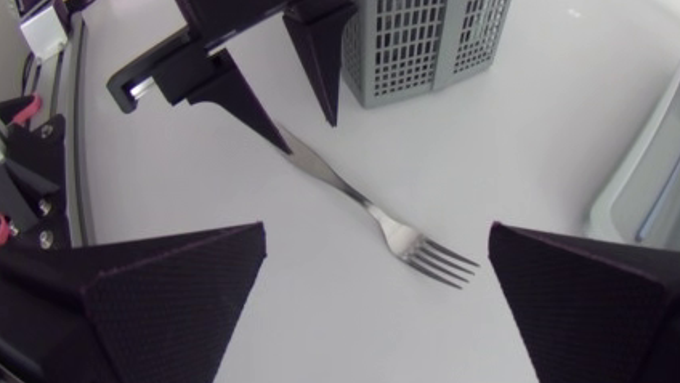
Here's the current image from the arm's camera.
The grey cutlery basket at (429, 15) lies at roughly 24 centimeters from the camera.
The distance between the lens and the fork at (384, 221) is 25 centimeters.
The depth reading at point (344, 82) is 33 centimeters.
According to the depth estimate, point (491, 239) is 10 centimeters from the camera.
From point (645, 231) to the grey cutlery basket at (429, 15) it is 24 centimeters.
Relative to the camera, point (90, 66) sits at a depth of 38 centimeters.
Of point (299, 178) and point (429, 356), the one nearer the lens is point (429, 356).
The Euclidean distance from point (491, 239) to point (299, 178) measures 19 centimeters.
